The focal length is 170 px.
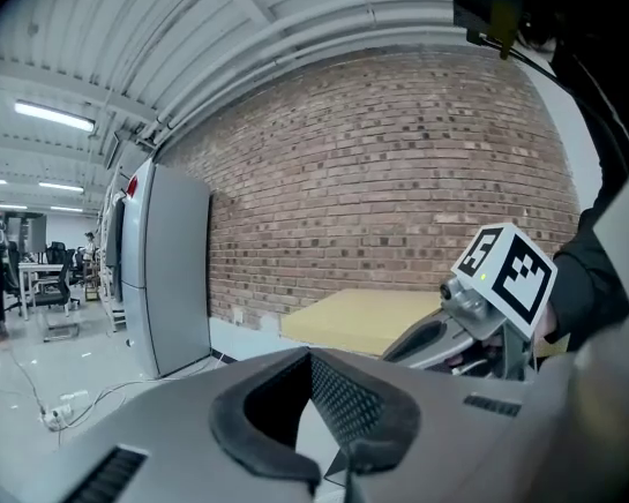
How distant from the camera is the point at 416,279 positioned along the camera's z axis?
2.636ft

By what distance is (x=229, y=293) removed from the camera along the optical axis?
4.174ft

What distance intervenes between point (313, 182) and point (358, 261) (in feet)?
1.796

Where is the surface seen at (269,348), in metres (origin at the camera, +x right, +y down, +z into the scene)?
(-0.316, 0.688, 1.097)

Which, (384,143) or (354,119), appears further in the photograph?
(354,119)

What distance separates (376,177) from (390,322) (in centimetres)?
81.3

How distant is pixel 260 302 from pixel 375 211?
94.0cm

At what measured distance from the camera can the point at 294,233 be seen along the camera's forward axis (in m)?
1.073

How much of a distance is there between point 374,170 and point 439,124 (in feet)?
1.643

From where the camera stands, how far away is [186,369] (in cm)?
98.3

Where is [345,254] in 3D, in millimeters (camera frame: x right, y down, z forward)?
(171, 15, 948)

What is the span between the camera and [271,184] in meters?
1.164

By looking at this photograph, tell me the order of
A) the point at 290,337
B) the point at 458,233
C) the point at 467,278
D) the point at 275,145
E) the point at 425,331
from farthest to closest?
the point at 275,145, the point at 458,233, the point at 290,337, the point at 425,331, the point at 467,278

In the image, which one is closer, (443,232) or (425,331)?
(425,331)

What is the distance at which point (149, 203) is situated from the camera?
0.860 metres

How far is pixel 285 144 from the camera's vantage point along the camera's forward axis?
3.756ft

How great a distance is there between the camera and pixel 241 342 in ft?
3.908

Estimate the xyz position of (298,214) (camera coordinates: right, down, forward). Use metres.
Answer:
(-0.099, -0.234, 1.073)

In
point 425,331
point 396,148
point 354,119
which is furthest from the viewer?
point 354,119

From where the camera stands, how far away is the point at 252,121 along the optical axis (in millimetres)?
1300

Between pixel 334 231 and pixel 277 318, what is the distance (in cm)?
67.5

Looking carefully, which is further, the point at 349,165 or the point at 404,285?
the point at 349,165

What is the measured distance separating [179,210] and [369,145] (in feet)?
4.439
